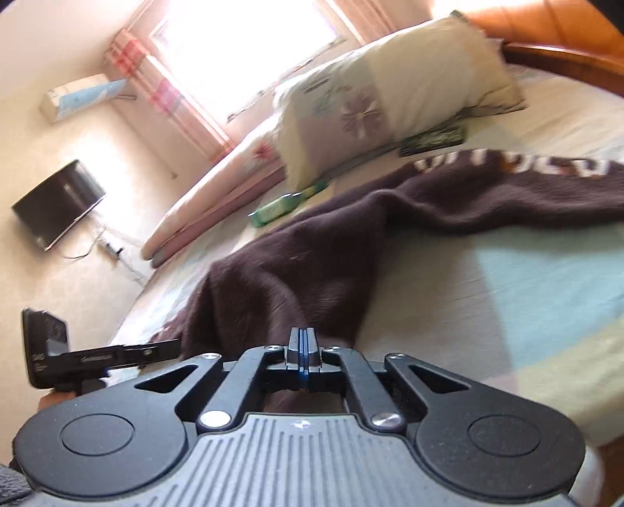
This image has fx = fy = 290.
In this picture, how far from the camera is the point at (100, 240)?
1.74 m
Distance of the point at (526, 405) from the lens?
0.05 m
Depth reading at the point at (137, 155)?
2.27 m
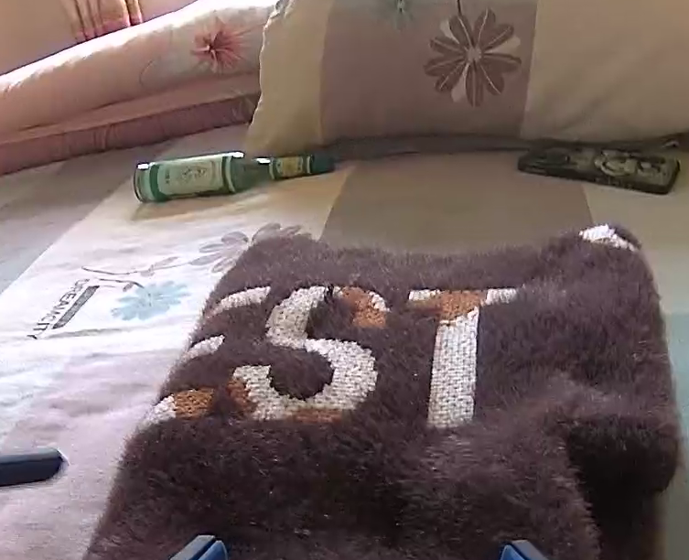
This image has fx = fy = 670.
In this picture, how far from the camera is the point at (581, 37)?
0.66 m
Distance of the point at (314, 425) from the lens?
0.26 m
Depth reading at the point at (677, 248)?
0.49 m
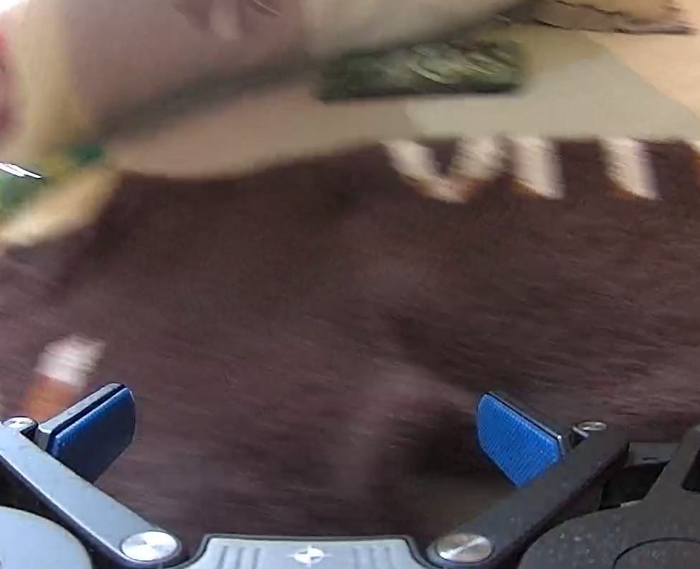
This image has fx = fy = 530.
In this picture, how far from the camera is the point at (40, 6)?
0.43 m
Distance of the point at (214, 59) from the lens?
0.43 m
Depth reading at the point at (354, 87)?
0.39 m
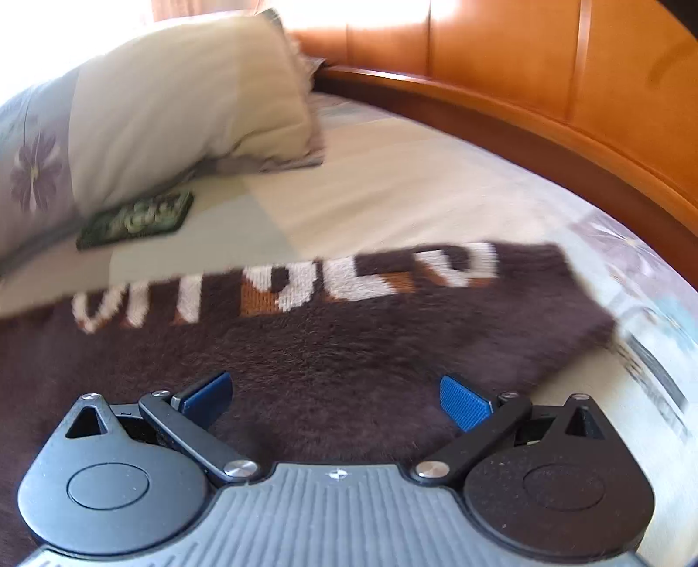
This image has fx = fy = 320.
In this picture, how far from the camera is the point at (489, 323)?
0.19 m
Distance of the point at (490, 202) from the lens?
0.30 m
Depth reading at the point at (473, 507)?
0.04 m
